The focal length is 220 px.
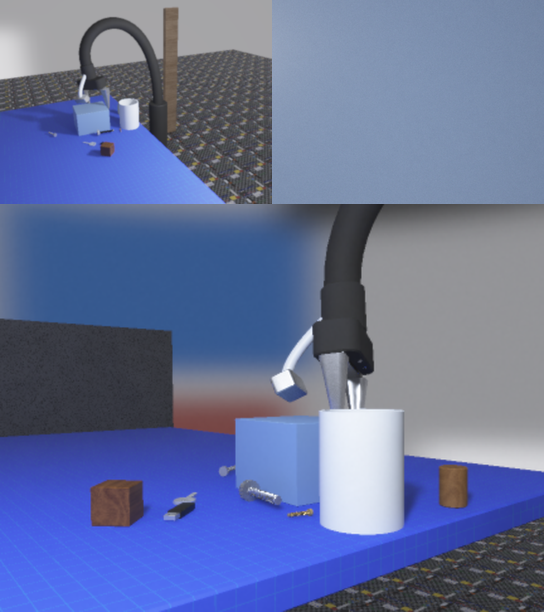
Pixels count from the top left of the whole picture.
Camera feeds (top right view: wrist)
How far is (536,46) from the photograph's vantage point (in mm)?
25

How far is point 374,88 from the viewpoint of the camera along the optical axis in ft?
0.10

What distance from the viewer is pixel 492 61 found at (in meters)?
0.03

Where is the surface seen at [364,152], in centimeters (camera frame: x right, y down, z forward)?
(-0.7, 0.8, 3.7)

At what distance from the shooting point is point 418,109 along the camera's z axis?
0.03 metres

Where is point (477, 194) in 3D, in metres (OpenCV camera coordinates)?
(0.011, 0.015, 0.036)

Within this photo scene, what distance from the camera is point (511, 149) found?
0.03 meters

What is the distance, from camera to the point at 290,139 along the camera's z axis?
0.04 m

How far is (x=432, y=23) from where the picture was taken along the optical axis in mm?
26

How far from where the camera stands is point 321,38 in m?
0.03

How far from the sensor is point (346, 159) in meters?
0.04
